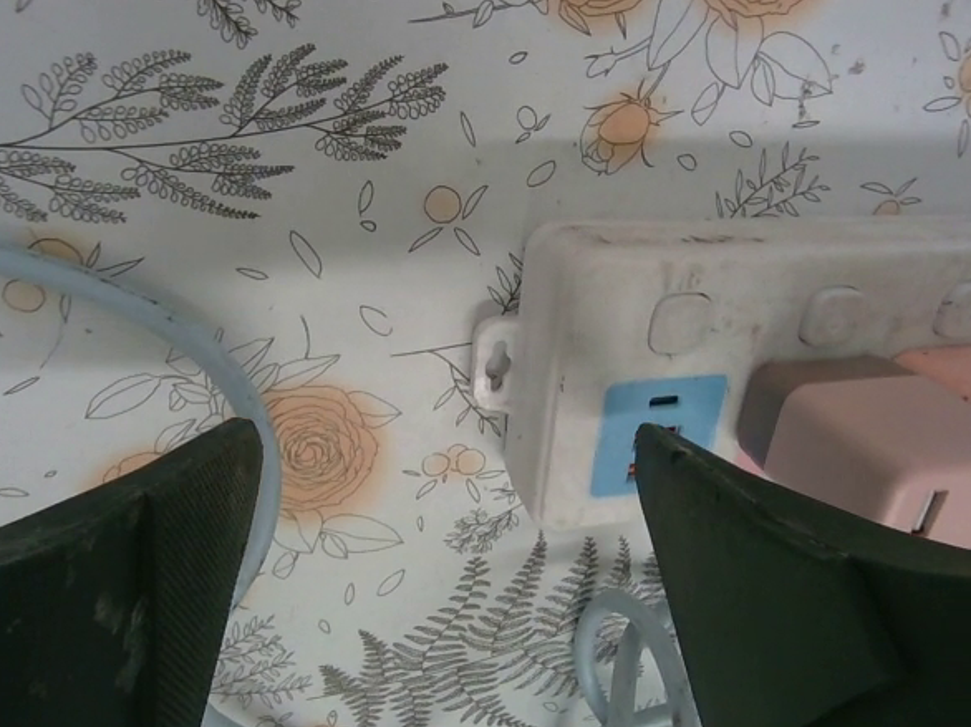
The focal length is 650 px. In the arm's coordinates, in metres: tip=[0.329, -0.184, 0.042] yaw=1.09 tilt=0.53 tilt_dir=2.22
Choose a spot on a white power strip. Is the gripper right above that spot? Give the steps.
White power strip: at (647, 322)
Spot straight below the gripper: (417, 377)
Gap right in the picture: about 0.048 m
Gap up in the picture: about 0.023 m
Picture right, in the arm's axes = (cos(yaw), sin(yaw)) = (cos(1.09), sin(1.09)) = (0.462, 0.887)
Picture up, in the arm's axes = (-sin(yaw), cos(yaw)) = (-0.887, 0.462)
Move = gap right * picture right + gap up * picture up = 0.048 * (0.462, 0.887) + 0.023 * (-0.887, 0.462) = (0.002, 0.053) m
Target = tip + move = (0.329, -0.184) + (0.002, 0.053) = (0.331, -0.131) m
Length of the move = sqrt(0.002^2 + 0.053^2) = 0.053 m
Lined up (within 0.02 m)? 0.053 >= 0.02, so no
